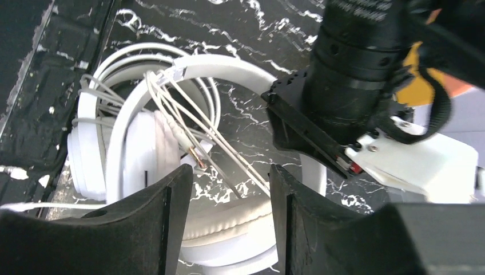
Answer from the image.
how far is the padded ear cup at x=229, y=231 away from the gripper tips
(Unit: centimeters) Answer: Looks like 5.8 cm.
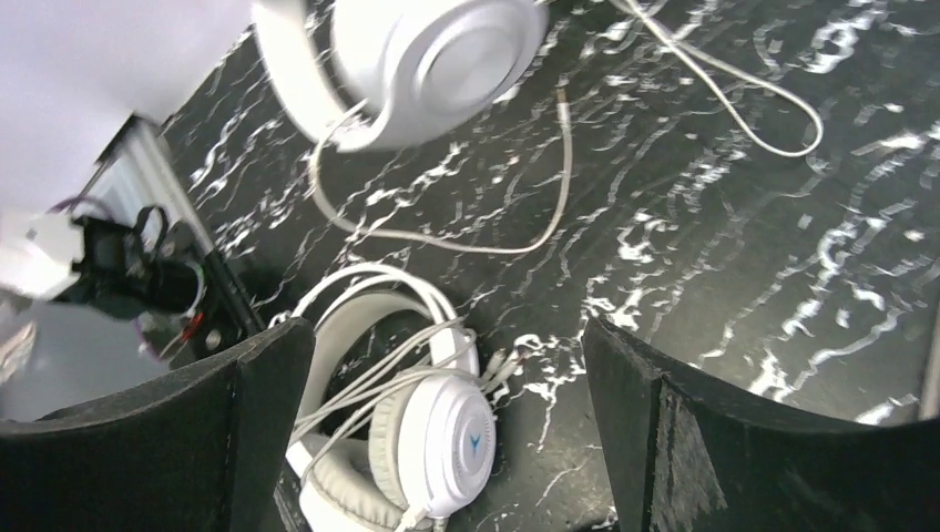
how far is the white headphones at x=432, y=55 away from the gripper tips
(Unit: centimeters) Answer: Looks like 10.0 cm.
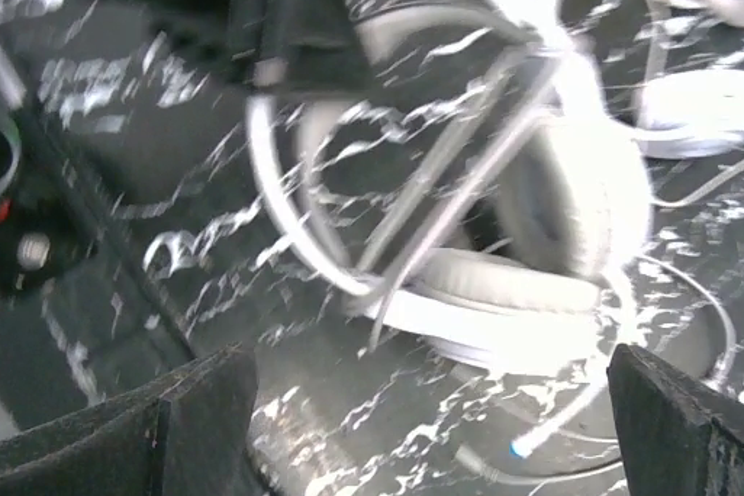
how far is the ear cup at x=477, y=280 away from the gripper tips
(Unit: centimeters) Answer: Looks like 17.4 cm.
